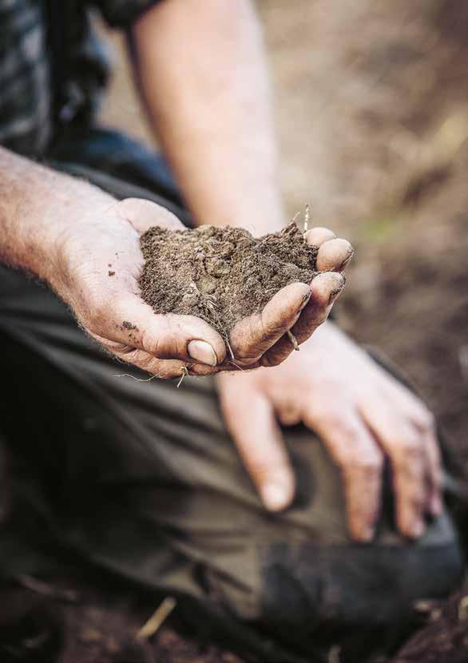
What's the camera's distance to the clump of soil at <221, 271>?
approx. 46.3 centimetres
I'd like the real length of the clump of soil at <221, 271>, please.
approx. 9.3 centimetres
